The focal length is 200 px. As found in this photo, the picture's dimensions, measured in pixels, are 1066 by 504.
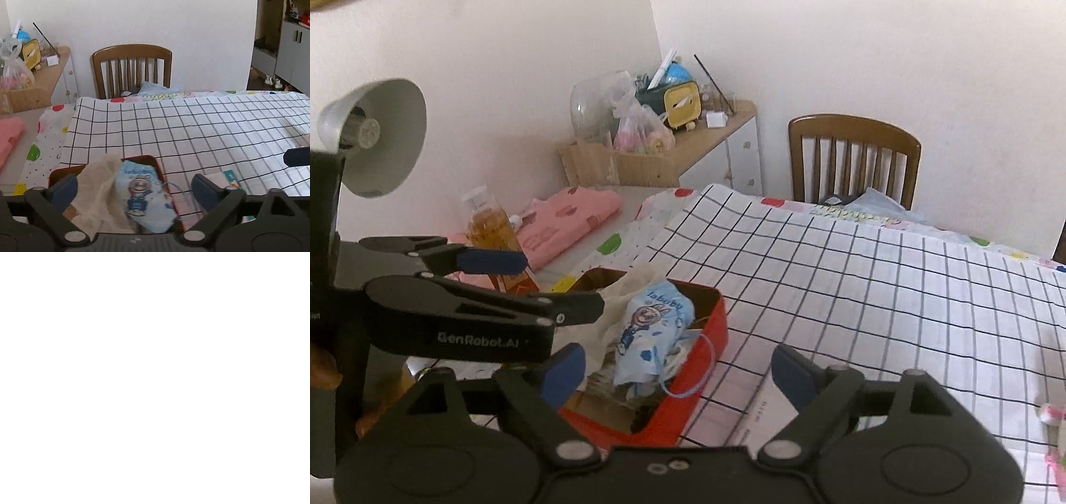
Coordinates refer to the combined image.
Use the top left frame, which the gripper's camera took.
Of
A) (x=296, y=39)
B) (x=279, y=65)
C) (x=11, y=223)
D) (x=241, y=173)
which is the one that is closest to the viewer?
(x=11, y=223)

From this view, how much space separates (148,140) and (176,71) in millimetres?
954

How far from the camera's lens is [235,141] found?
0.463 m

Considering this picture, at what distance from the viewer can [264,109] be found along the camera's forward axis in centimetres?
58.7

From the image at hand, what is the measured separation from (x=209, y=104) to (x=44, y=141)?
475 millimetres

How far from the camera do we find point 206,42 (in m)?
1.246

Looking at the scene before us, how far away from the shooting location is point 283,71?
91.52 inches

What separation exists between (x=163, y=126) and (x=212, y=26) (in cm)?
101.2

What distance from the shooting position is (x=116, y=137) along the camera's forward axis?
1.543 feet

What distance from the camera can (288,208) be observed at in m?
0.072

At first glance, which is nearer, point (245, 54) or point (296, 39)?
point (245, 54)

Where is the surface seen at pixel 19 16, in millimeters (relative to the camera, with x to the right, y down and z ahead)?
(-760, -640, 852)

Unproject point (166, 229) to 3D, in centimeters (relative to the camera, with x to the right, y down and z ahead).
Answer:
(1.5, 11.7, 21.0)

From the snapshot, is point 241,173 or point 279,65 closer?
point 241,173

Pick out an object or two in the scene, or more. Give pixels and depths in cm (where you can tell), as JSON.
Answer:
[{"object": "cream mesh cloth", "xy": [96, 192]}, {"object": "wooden chair", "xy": [132, 69], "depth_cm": 118.7}, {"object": "blue cartoon-print pouch", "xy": [143, 197], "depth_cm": 23.9}, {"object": "red box", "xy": [160, 168]}, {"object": "tissue pack", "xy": [227, 178], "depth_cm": 34.8}]

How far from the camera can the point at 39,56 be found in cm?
85.6

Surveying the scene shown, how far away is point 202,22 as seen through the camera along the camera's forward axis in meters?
1.160
